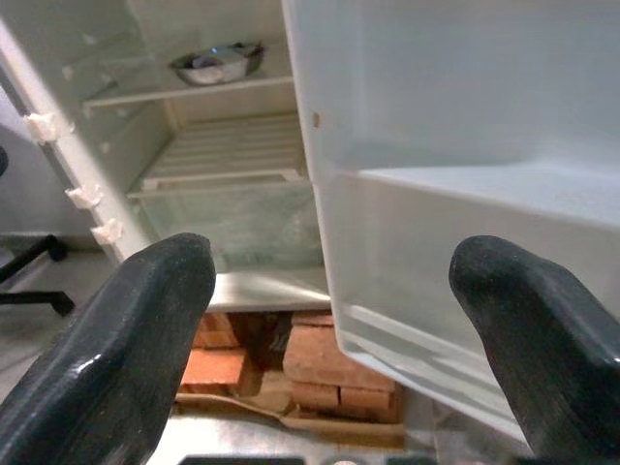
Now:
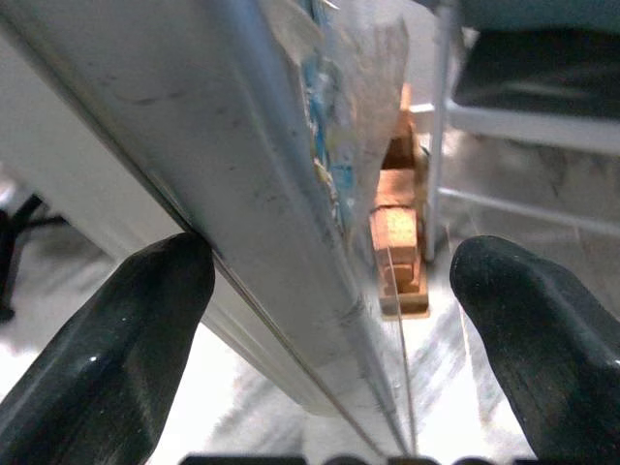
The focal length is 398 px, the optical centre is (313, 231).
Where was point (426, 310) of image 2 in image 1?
[405, 443]
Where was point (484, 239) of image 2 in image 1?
on the gripper
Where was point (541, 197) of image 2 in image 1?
hidden
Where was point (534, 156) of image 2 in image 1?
hidden
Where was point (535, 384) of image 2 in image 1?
on the gripper
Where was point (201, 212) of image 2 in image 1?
out of view
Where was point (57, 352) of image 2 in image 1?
on the gripper
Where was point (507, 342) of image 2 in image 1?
on the gripper
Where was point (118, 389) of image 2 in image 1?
on the gripper
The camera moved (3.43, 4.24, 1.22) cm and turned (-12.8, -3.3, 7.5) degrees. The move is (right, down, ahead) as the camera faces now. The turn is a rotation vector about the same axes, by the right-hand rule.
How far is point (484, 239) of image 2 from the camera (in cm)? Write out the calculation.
Same point in image 1: it moves with the camera, so can't triangulate
Depth ≈ 9.3 cm
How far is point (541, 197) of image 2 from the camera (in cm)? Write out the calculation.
Same point in image 1: hidden, so can't triangulate
Depth ≈ 87.6 cm
